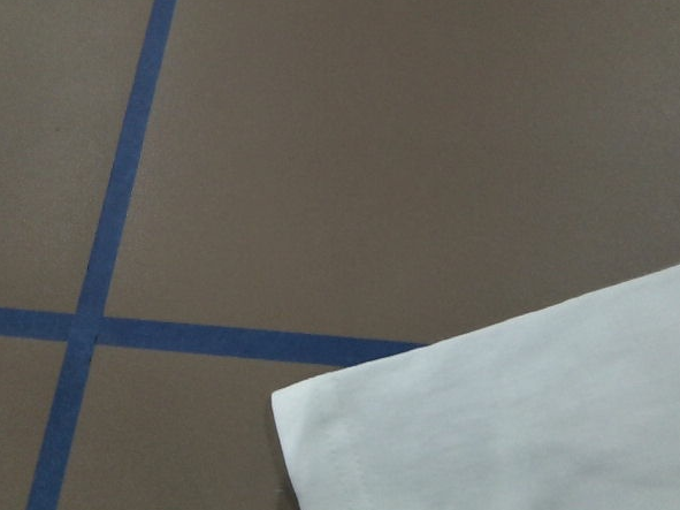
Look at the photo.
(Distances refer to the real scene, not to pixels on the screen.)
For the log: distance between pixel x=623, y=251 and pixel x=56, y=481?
20.1 centimeters
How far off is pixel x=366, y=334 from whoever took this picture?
17.8 centimeters
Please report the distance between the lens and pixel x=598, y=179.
19.3 centimeters
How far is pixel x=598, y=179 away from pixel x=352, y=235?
9.0 centimeters
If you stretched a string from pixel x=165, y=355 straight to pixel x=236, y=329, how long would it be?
2.5 centimeters
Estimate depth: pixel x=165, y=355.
18.0 centimeters
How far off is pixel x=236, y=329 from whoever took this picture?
18.1 centimeters
